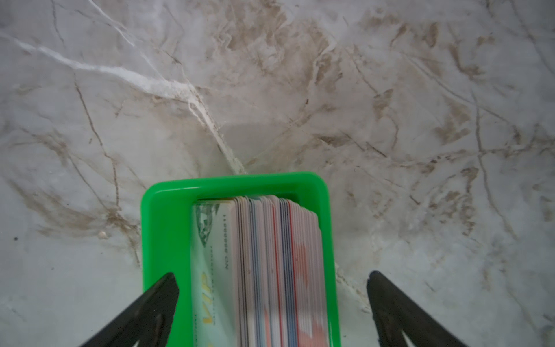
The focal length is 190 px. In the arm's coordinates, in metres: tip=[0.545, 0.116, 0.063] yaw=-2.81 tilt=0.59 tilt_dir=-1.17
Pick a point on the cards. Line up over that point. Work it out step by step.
Cards: pixel (270, 270)
Where the gripper would land: (275, 280)
Offset right in the picture ≈ -0.003 m
Offset up in the picture ≈ 0.004 m
Picture right, in the arm's axes = (cos(yaw), sin(yaw)) = (cos(-2.81), sin(-2.81)) = (-0.946, -0.326)
Picture up, in the arm's axes = (-sin(yaw), cos(yaw)) = (0.326, -0.946)
Move = offset right × picture right + offset up × picture up = -0.003 × (-0.946, -0.326) + 0.004 × (0.326, -0.946) = (0.004, -0.003) m
Goal = tip + move = (0.545, 0.116) + (0.004, -0.003) = (0.549, 0.113) m
Distance to move = √(0.004² + (-0.003)²) = 0.005 m
Lined up before the move (within 0.02 m)? 0.005 < 0.02, so yes
